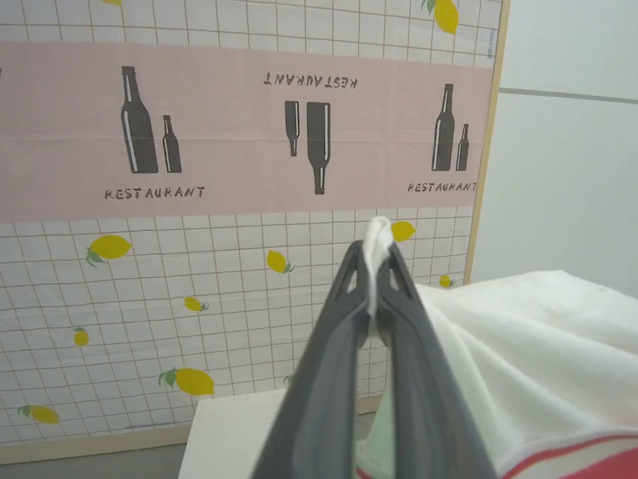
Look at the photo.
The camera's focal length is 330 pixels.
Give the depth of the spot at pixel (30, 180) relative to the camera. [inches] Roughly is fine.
24 in
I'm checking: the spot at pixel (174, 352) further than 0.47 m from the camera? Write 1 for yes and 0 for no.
1
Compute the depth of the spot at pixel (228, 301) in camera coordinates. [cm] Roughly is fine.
75 cm
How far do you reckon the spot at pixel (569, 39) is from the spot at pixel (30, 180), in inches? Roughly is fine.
51 in
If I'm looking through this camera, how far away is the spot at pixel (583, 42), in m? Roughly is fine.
0.81 m
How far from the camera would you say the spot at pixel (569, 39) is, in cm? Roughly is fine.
80 cm
